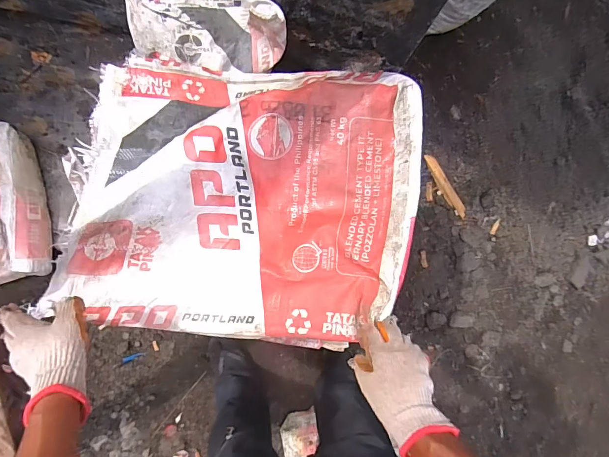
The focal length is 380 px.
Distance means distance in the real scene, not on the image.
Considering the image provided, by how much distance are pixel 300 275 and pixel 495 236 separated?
961 millimetres

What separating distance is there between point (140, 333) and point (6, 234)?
0.437 m

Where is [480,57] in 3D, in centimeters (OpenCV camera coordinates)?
(60.0, -58.4, 132.3)

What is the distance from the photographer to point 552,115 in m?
1.412

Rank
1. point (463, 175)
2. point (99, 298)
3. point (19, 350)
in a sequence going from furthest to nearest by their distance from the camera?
point (463, 175)
point (99, 298)
point (19, 350)

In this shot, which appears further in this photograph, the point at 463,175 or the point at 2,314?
the point at 463,175

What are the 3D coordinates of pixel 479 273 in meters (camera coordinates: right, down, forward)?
(0.589, 0.151, 1.310)

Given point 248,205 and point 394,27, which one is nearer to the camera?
point 248,205

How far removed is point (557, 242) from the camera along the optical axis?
1.360 meters

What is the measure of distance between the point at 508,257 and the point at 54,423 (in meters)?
1.347

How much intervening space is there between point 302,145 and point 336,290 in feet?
0.820

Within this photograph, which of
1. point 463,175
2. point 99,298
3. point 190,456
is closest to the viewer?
point 99,298

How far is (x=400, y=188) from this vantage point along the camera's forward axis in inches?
24.10

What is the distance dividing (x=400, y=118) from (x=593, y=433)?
1416 millimetres

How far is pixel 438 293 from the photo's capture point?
1.280m

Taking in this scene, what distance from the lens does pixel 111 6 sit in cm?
100.5

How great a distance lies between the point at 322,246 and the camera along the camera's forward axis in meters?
0.623

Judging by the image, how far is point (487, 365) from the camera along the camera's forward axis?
1.303 meters

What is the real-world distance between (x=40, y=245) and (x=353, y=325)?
89.1cm

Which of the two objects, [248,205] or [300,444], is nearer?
[248,205]

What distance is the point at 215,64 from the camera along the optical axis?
2.920ft

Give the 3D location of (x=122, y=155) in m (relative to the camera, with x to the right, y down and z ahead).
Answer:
(-0.316, -0.126, 0.648)

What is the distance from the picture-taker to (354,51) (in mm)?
1027
